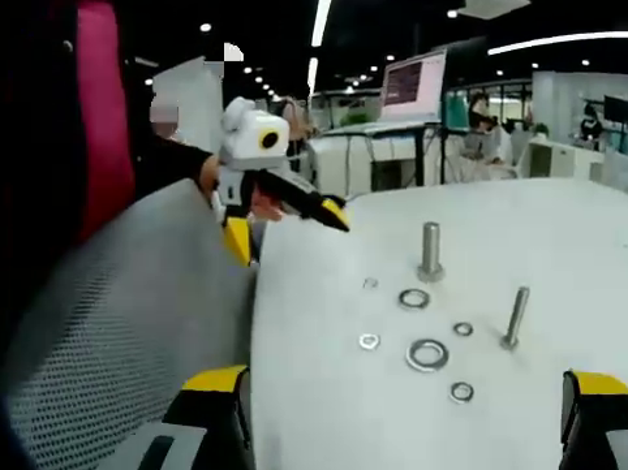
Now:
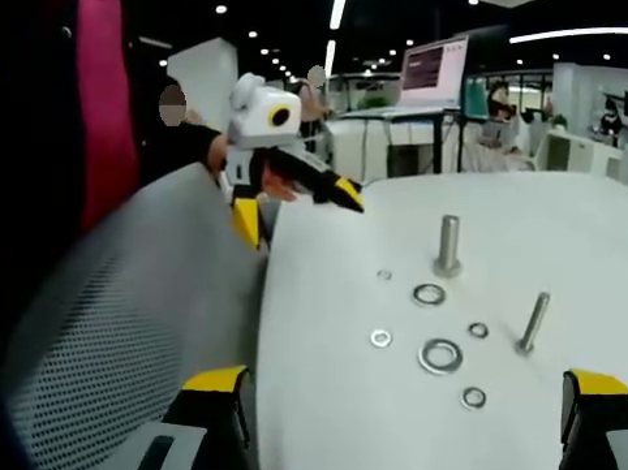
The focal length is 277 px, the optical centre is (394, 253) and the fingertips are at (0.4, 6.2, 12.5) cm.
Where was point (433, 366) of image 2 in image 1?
[420, 364]
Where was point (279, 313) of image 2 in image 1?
[270, 323]
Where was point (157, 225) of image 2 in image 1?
[152, 238]
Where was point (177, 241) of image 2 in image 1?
[172, 254]
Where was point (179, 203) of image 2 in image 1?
[172, 217]
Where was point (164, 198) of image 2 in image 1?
[158, 212]
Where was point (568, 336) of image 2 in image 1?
[555, 330]
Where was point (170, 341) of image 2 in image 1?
[166, 347]
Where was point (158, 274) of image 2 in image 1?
[154, 284]
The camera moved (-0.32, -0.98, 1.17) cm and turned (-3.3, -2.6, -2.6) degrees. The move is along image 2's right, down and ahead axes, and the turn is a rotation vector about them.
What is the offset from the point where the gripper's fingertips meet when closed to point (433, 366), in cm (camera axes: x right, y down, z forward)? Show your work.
In image 1: (420, 364)
Lens distortion: too large to triangulate
Depth ≈ 20.4 cm
Right of the camera ≈ 3.0 cm
Down from the camera ≈ 8.9 cm
From the fingertips = (right, down, depth) − fingertips = (3.0, 8.9, 20.4) − (0.4, 6.2, 12.5) = (2.6, 2.7, 7.9) cm
Between the fingers? no
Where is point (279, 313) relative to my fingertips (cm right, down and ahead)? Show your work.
In image 1: (270, 323)
Lens distortion: too large to triangulate
Depth ≈ 25.9 cm
Right of the camera ≈ -11.7 cm
Down from the camera ≈ 6.0 cm
From the fingertips = (right, down, depth) − fingertips = (-11.7, 6.0, 25.9) − (0.4, 6.2, 12.5) = (-12.1, -0.2, 13.4) cm
Between the fingers? no
